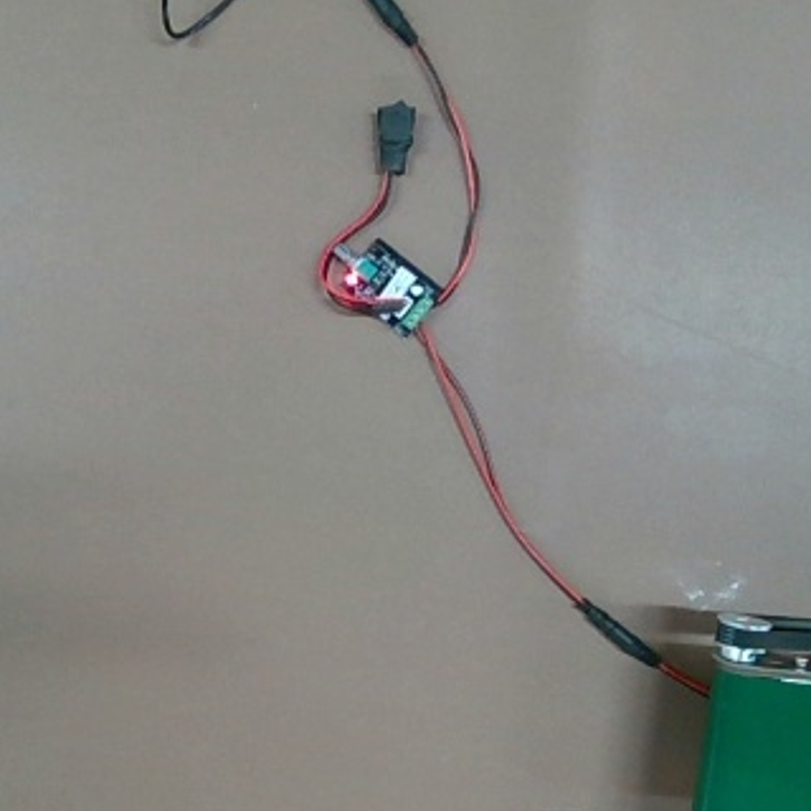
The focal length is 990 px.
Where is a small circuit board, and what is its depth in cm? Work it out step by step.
Position in the image: (376, 274)
Edges: (342, 248), (427, 316)
Apparent size = sqrt((427 - 342)^2 + (316 - 248)^2) = 109 px
True size: about 6.2 cm
Distance = focal length * true size / apparent size = 990 * 6.2 / 109 = 56.3 cm
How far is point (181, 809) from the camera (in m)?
0.604
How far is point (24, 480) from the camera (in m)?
0.584
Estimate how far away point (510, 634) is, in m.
0.589
